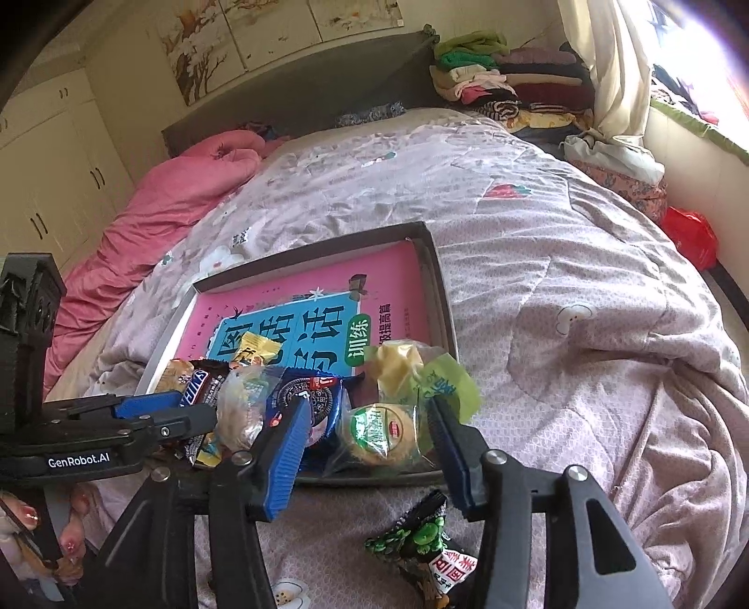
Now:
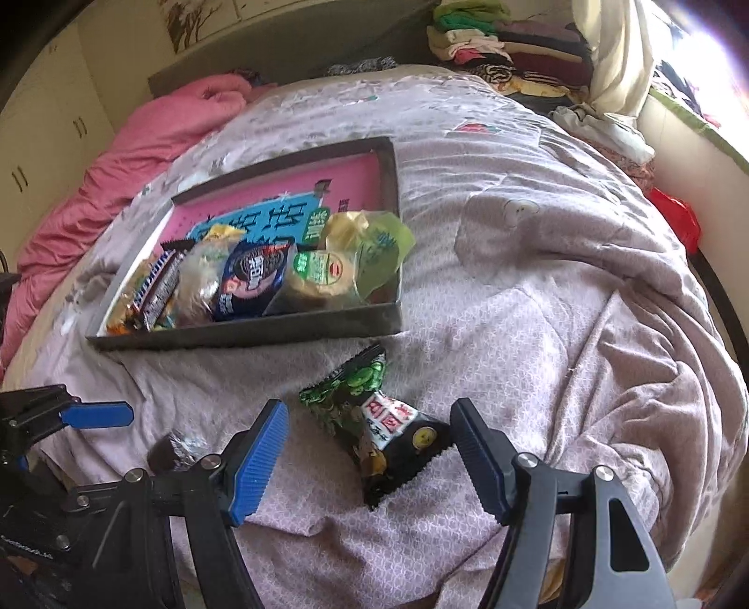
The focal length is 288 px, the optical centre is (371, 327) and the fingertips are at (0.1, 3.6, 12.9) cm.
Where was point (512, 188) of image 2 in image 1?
[562, 285]
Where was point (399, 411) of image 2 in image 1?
[463, 564]
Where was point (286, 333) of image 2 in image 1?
[346, 484]
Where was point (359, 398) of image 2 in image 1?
[426, 557]
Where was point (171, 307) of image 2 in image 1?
[212, 435]
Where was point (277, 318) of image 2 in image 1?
[339, 480]
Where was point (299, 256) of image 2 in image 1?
[355, 418]
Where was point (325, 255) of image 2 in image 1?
[382, 410]
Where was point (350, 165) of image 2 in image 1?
[384, 254]
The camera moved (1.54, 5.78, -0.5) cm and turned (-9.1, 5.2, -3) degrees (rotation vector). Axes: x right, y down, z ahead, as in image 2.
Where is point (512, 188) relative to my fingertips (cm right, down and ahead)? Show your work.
In image 1: (562, 285)
Lens distortion: too large to triangulate
Depth ≈ 19.3 cm
Right of the camera ≈ 11.5 cm
Down from the camera ≈ -11.3 cm
Offset = (right, down, depth) − fingertips = (11.5, -11.3, 19.3) − (0.1, 3.6, 12.9) = (11.4, -14.9, 6.4) cm
Between the fingers? no
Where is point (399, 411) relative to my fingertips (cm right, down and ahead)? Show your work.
In image 1: (463, 564)
Lens distortion: too large to triangulate
Depth ≈ 11.5 cm
Right of the camera = (x − centre x) × depth ÷ focal length = (399 − 371) × 11.5 ÷ 288 = 1.1 cm
Down from the camera = (y − centre y) × depth ÷ focal length = (411 − 327) × 11.5 ÷ 288 = 3.4 cm
Offset = (right, down, depth) − fingertips = (1.1, 3.4, 11.5) − (0.1, 3.6, 12.9) = (1.0, -0.2, -1.4) cm
Between the fingers? yes
